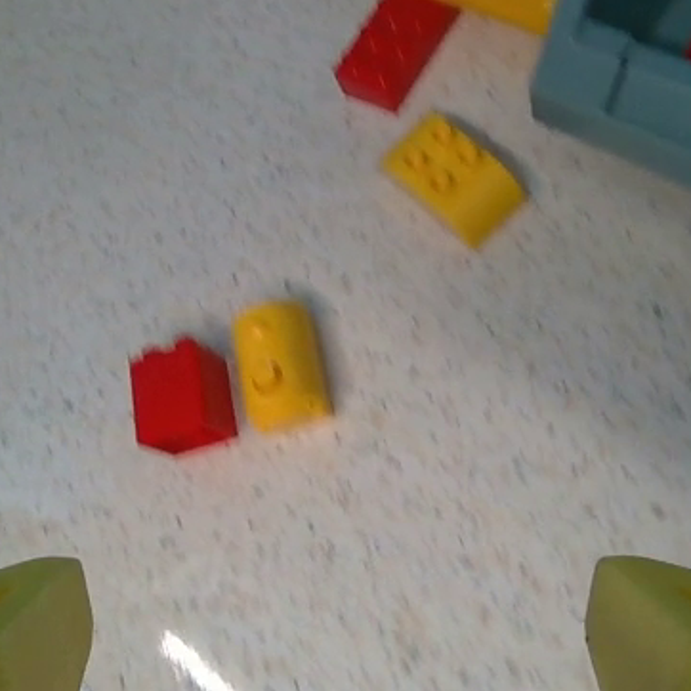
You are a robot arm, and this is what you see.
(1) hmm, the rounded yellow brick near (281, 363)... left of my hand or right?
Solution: left
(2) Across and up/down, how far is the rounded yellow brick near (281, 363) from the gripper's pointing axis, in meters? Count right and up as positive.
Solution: -0.020, -0.077
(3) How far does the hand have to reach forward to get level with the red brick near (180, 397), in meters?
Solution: 0.191
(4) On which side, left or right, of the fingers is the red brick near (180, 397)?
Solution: left
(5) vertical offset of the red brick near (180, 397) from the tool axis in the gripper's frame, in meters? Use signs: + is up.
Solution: -0.092
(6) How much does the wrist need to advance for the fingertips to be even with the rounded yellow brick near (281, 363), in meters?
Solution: 0.191
